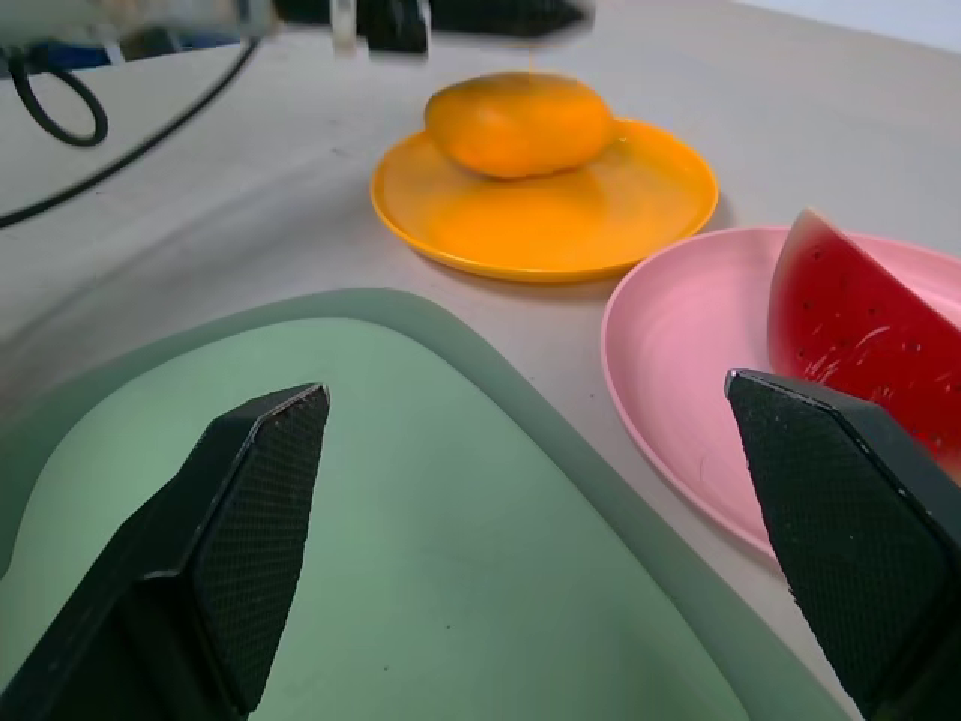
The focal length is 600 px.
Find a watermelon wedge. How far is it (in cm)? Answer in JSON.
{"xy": [849, 331], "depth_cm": 20.6}
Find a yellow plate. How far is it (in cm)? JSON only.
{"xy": [586, 224], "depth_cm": 33.0}
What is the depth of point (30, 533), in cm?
20.2
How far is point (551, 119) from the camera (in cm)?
33.6
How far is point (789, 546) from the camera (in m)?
0.08
